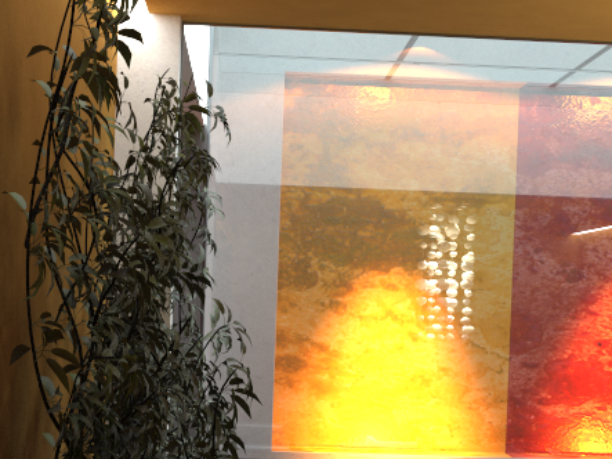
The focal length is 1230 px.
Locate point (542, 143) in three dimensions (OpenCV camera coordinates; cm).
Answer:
(170, -61, 888)

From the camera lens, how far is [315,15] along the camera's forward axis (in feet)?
16.5

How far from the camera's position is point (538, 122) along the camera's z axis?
8.88m

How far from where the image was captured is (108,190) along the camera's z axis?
274 cm

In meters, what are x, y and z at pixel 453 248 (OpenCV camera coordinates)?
(1.06, 0.14, 8.80)

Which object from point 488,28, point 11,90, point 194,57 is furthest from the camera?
point 194,57

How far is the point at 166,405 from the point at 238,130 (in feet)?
19.2

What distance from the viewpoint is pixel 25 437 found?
3.10m

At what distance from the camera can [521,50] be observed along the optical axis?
8911 millimetres

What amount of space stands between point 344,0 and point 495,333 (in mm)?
4499

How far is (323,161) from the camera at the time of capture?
8.79m

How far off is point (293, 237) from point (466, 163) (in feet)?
4.41

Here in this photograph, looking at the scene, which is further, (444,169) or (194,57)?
(444,169)

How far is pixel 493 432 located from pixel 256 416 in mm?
1716

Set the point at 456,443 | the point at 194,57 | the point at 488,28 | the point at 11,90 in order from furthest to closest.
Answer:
the point at 456,443 → the point at 194,57 → the point at 488,28 → the point at 11,90

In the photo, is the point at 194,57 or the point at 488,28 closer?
the point at 488,28

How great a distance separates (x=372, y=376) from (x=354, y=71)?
2178mm

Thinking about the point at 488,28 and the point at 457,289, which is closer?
the point at 488,28

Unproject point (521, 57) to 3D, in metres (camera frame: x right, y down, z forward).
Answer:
(1.54, -1.22, 8.90)

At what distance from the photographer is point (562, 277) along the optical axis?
29.0 feet

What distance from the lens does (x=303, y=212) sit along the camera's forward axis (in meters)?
8.76

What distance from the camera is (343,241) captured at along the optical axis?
28.7ft

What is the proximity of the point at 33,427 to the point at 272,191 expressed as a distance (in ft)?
18.4
